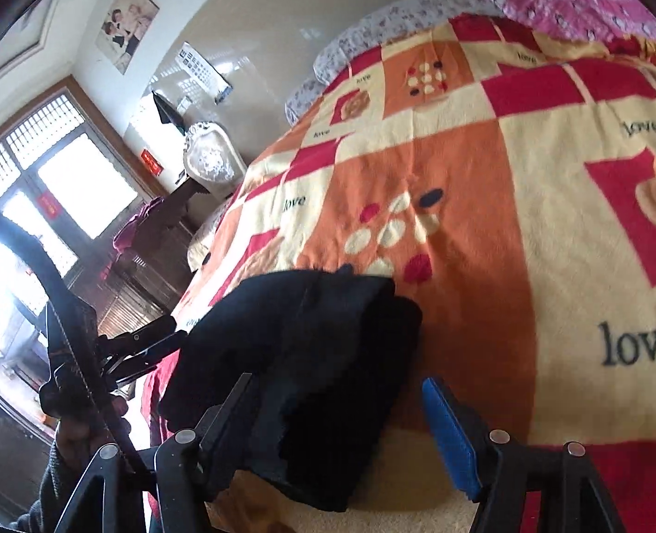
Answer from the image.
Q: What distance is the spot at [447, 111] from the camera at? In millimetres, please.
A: 316 millimetres
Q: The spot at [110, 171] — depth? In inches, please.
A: 79.9 inches
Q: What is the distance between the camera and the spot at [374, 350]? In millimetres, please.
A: 140 millimetres
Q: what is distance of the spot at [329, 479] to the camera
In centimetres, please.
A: 10.7 centimetres
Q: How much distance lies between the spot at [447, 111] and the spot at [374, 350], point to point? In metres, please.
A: 0.335 metres
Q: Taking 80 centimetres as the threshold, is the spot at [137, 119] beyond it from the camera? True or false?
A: True
